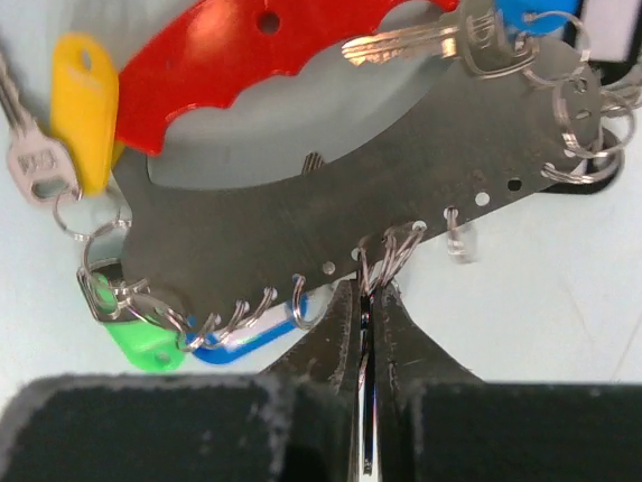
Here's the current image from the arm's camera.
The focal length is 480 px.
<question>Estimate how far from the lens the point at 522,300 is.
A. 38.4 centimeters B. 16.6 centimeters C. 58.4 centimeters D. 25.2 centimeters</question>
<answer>B.</answer>
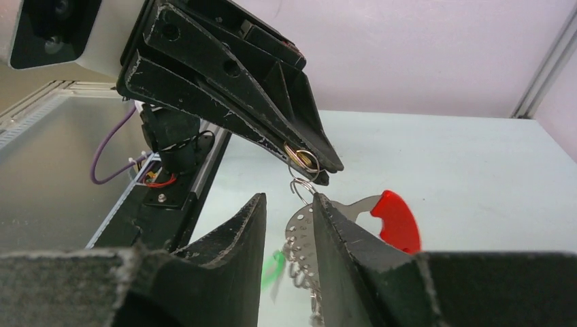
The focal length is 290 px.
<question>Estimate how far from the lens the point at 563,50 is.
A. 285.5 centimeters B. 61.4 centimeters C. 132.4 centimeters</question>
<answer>B.</answer>
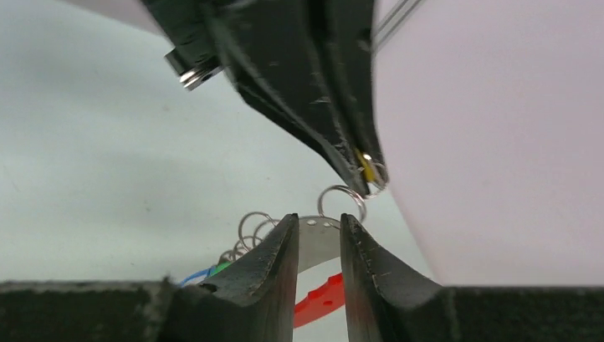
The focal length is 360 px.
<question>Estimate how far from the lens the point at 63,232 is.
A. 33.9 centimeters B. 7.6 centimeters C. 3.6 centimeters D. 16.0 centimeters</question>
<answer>A.</answer>
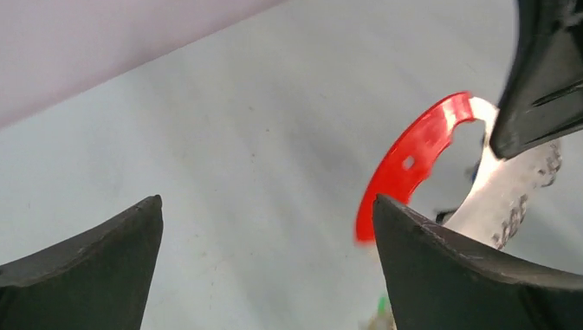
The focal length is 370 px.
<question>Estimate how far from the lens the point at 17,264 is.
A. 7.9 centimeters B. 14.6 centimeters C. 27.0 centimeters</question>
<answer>A.</answer>
